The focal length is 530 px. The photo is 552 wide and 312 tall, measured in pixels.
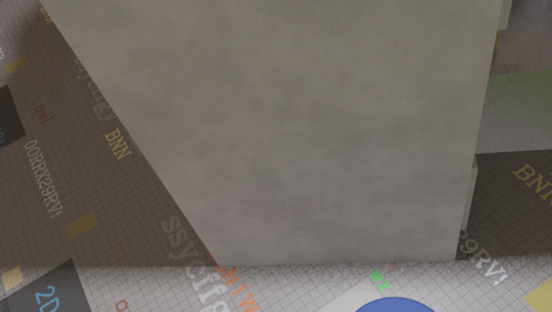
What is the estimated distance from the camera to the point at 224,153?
0.365 metres

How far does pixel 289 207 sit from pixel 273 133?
0.314ft

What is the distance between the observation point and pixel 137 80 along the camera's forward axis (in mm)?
310

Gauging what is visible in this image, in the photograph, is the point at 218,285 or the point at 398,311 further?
the point at 218,285

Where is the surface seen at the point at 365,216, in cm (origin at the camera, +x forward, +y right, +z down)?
(42.7, 7.2, 4.9)

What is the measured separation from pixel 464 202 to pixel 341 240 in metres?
0.113

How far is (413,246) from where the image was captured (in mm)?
464

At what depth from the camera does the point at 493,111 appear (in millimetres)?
351

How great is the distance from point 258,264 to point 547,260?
0.861 feet

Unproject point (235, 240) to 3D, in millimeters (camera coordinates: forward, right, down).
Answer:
(477, -36, 77)

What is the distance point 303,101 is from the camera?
31.7 centimetres

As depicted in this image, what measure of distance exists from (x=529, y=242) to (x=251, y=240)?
252 millimetres

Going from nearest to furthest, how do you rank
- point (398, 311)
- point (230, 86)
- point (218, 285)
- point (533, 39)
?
point (230, 86)
point (398, 311)
point (533, 39)
point (218, 285)

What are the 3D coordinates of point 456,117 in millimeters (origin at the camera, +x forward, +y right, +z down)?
(321, 110, -23)

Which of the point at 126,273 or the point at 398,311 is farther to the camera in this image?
the point at 126,273

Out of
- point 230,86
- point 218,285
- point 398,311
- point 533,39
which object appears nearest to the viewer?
point 230,86

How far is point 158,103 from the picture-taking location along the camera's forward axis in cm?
32.6

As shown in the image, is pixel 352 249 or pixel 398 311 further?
pixel 352 249

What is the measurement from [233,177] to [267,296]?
16.1 centimetres

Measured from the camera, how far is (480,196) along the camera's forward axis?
1.693 ft

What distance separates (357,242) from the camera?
0.465 meters

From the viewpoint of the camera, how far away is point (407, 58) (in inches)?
11.15

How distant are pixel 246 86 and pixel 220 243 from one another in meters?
0.215
